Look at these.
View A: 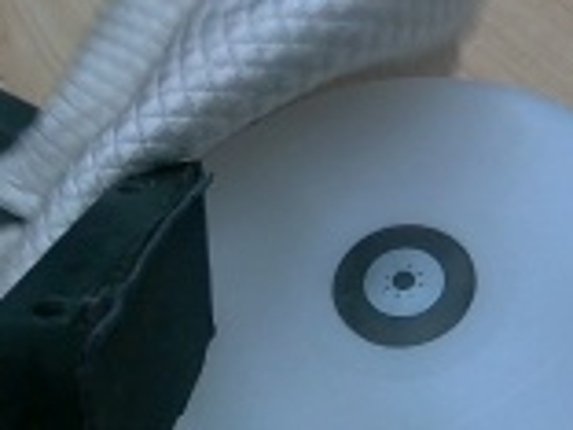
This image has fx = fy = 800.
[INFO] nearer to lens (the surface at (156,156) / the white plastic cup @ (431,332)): white plastic cup @ (431,332)
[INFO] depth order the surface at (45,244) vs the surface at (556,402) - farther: surface at (45,244)
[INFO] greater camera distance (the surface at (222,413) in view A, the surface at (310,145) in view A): surface at (310,145) in view A
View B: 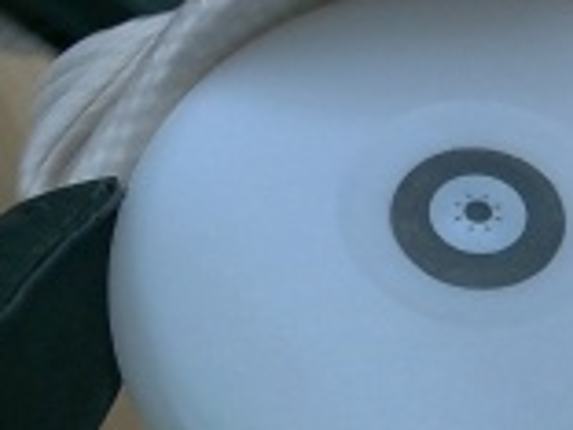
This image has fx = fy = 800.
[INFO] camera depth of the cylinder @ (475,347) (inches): 2.7
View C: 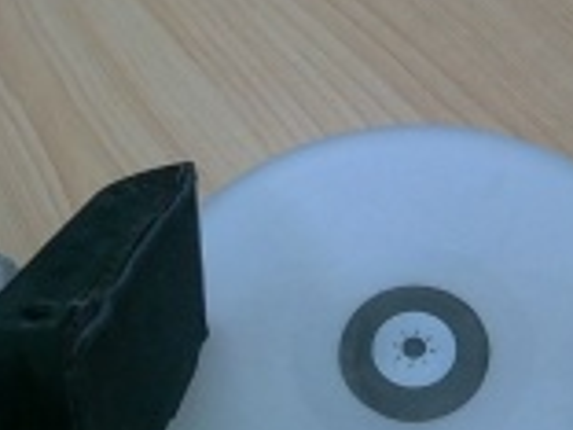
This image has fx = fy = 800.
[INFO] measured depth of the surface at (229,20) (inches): 13.5
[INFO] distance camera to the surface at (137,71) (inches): 13.1
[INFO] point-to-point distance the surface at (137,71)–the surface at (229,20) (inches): 1.8
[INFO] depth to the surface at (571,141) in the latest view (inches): 10.8
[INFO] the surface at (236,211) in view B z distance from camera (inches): 3.1
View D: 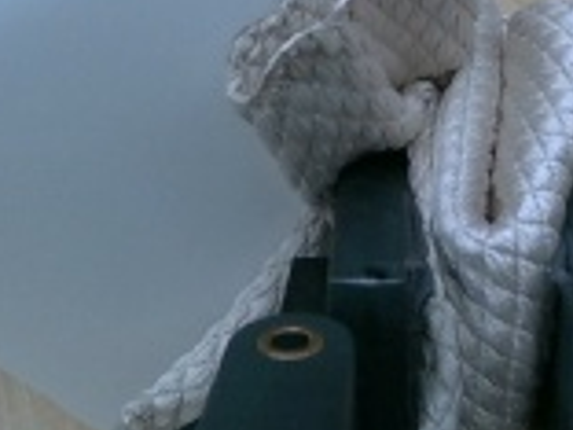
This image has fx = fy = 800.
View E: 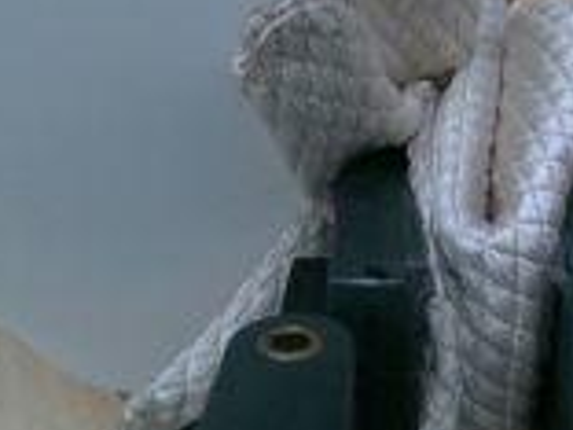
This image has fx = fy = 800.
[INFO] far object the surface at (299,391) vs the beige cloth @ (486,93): beige cloth @ (486,93)
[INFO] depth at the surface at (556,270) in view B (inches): 2.8
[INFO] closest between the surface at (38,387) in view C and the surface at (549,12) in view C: surface at (38,387) in view C
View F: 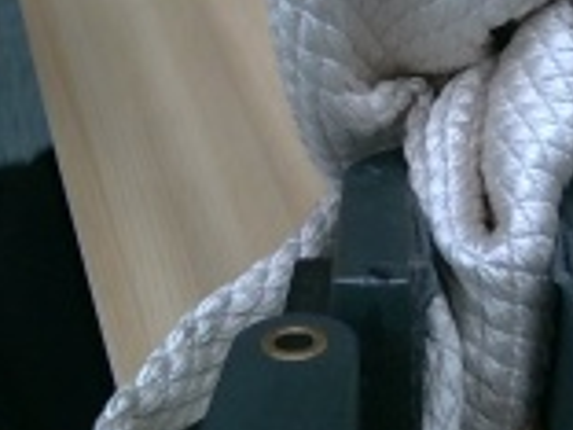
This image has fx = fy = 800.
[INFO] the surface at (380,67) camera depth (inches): 3.7
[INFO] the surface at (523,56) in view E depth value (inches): 3.6
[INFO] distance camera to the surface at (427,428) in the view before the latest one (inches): 3.1
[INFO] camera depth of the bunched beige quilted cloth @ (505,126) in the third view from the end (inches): 3.4
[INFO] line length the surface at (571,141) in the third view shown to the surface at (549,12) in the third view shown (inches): 2.9
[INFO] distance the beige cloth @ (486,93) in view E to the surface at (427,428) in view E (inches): 1.5
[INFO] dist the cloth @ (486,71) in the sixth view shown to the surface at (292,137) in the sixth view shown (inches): 5.3
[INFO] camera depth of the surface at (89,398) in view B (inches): 3.3
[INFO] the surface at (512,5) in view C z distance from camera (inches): 12.8
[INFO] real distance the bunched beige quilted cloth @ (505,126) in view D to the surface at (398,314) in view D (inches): 1.1
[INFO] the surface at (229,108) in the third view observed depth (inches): 12.2
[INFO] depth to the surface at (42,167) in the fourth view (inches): 3.5
